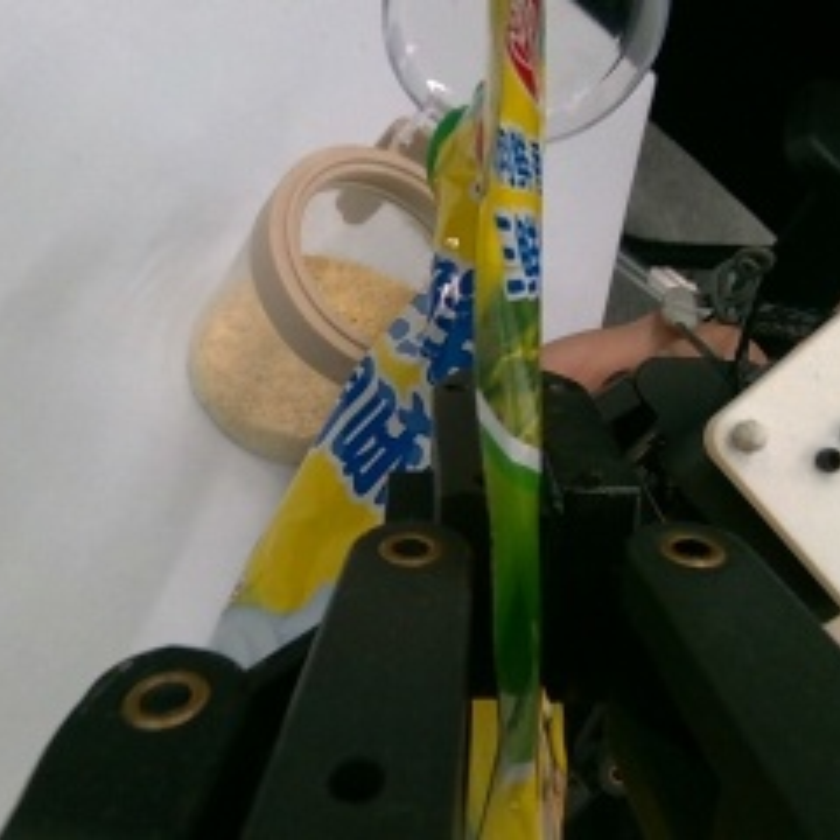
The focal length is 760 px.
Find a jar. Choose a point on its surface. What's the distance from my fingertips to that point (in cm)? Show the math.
Where the fingertips would meet: at (494, 434), depth ≈ 11.2 cm
Jar: at (281, 316), depth ≈ 21.6 cm
Ahead = object depth - fingertip depth = 21.6 - 11.2 = 10.4 cm
Right of the fingertips ≈ -5.1 cm
Down from the fingertips ≈ -3.2 cm
Straight-line distance = √(ahead² + right² + down²) = √(10.4² + (-5.1)² + (-3.2)²) = 12.0 cm
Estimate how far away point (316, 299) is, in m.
0.21
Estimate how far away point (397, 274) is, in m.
0.26
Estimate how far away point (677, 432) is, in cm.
17.6
